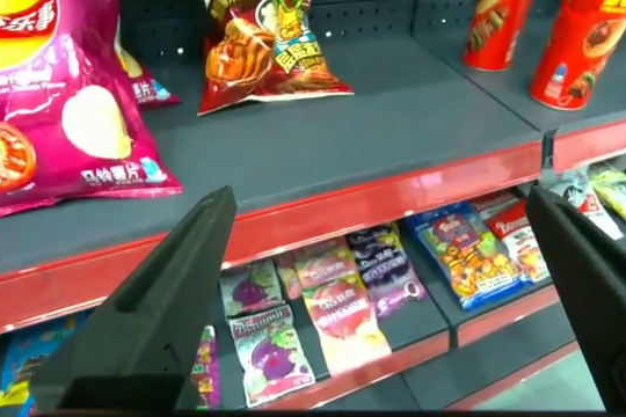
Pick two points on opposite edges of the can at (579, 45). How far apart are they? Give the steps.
Physical size ~ 6.4 cm
Endpoints: (552, 32), (607, 60)
Size in pixels = sqrt((607 - 552)**2 + (60 - 32)**2) = 62 px
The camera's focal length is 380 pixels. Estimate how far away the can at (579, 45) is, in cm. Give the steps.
Distance = focal length * physical size / size in pixels = 380 * 6.4 / 62 = 39.2 cm
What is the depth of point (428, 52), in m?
0.540
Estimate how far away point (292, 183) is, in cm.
32.1
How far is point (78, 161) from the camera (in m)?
0.269
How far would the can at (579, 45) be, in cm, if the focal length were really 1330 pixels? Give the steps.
Distance = focal length * physical size / size in pixels = 1330 * 6.4 / 62 = 137.3 cm
